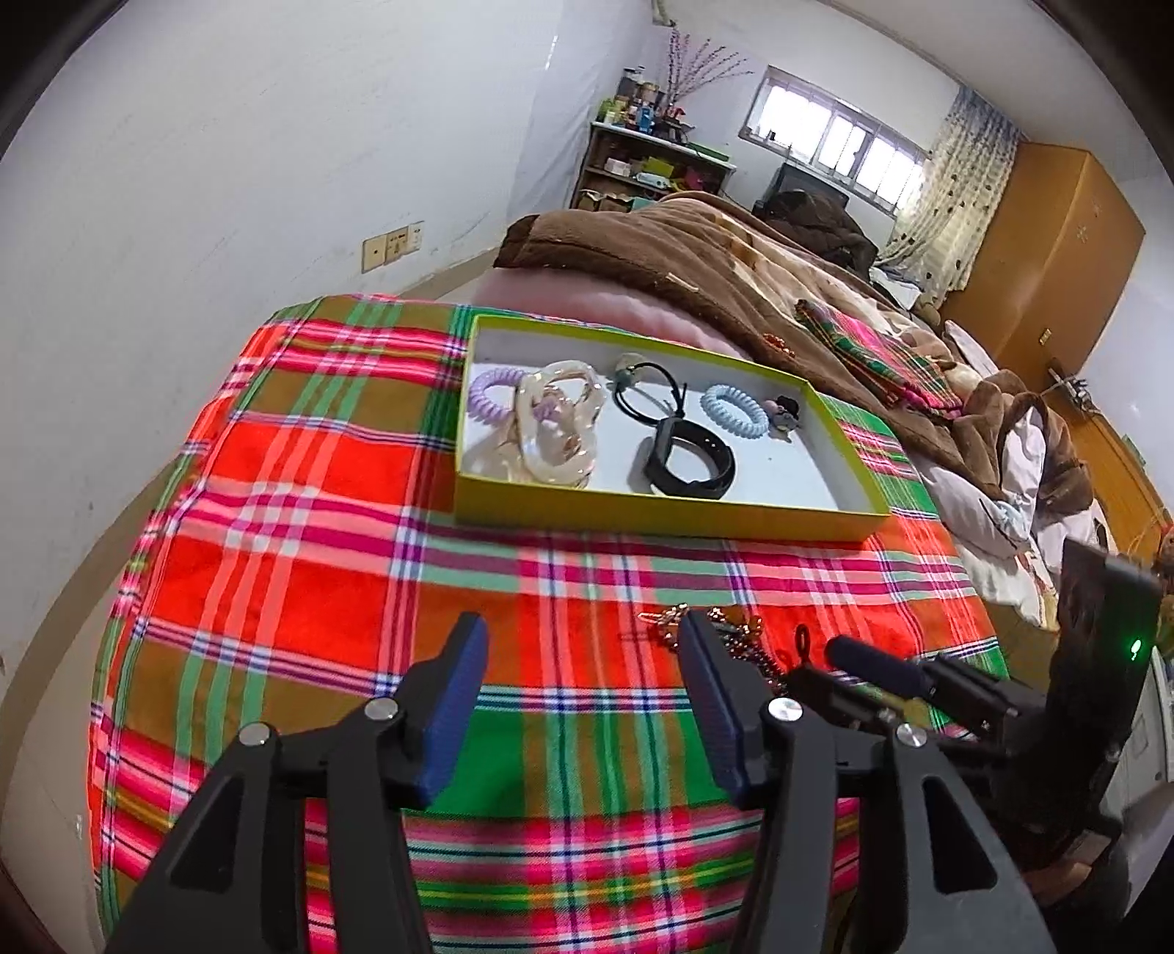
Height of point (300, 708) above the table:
0 mm.
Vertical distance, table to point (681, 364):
18 mm.
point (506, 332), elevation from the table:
19 mm.
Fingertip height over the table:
54 mm.
